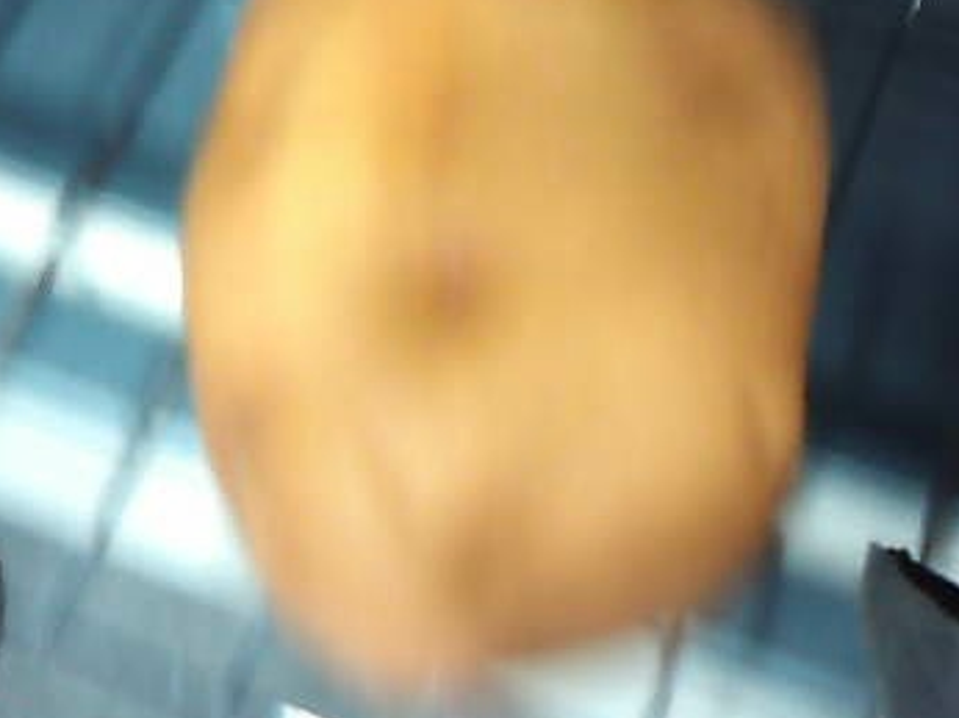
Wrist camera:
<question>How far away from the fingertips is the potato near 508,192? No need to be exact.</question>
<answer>5 centimetres.</answer>
